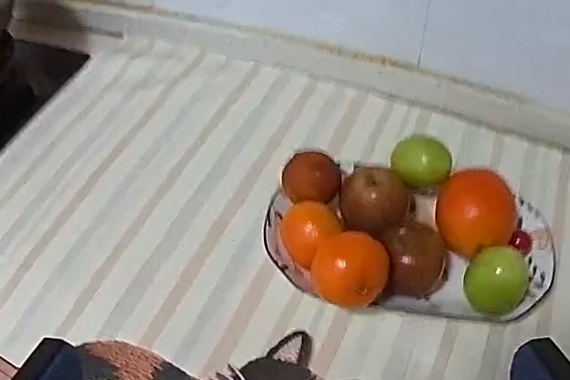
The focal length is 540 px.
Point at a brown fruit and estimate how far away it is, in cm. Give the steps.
Position in the image: (414, 247)
Endpoints: (411, 221), (420, 296)
Span in the image = sqrt((420 - 411)**2 + (296 - 221)**2) = 76 px
Real span ~ 6.4 cm
Distance from the camera = focal length * real span / span in the image = 540 * 6.4 / 76 = 45.5 cm
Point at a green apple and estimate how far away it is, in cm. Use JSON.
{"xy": [497, 278], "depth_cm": 41.1}
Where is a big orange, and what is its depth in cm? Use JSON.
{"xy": [477, 211], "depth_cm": 44.4}
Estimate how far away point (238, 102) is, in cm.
64.1
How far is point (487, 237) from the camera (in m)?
0.442
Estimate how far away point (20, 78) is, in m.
0.683
